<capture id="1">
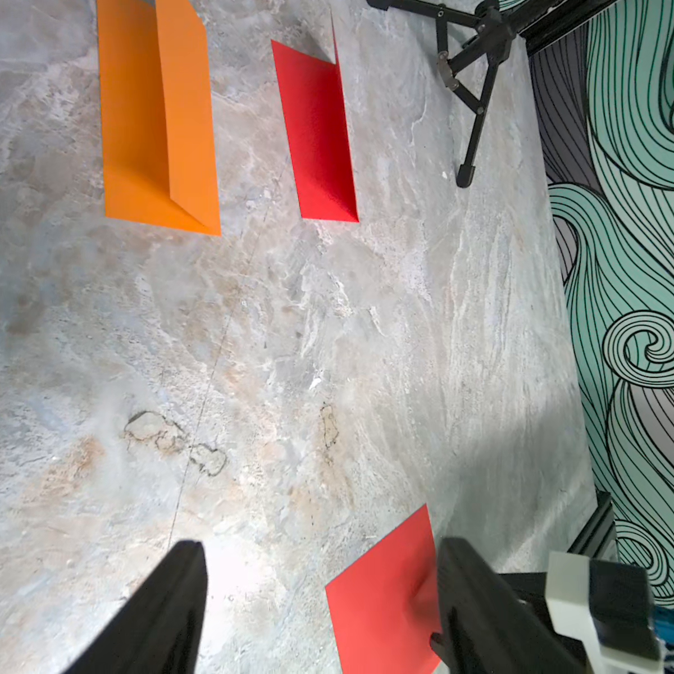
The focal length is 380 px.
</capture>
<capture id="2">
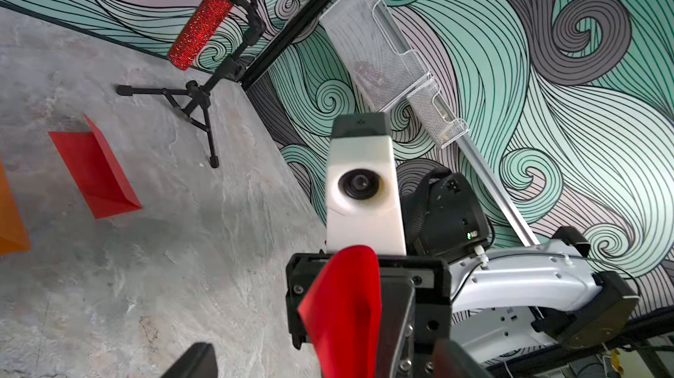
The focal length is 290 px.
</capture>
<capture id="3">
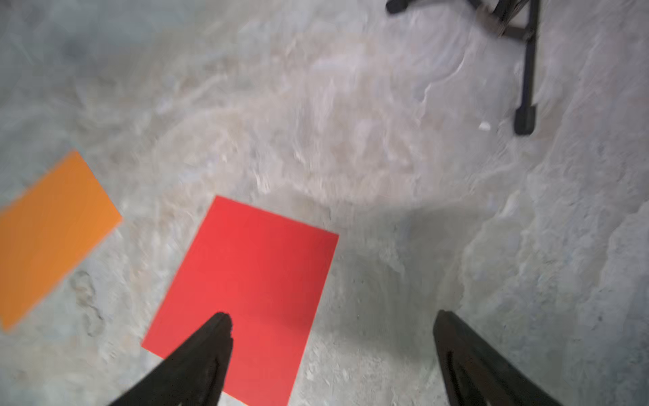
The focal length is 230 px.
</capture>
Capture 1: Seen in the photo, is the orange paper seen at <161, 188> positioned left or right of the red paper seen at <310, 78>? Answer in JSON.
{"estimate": "left"}
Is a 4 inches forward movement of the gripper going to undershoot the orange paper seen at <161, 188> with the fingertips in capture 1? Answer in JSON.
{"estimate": true}
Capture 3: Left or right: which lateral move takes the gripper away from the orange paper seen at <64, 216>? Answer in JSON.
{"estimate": "right"}
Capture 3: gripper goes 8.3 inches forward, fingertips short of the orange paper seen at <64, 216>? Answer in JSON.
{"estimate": false}
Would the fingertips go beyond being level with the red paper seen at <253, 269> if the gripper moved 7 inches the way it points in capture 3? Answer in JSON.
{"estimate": true}
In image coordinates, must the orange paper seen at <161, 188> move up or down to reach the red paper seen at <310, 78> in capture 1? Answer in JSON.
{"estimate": "up"}
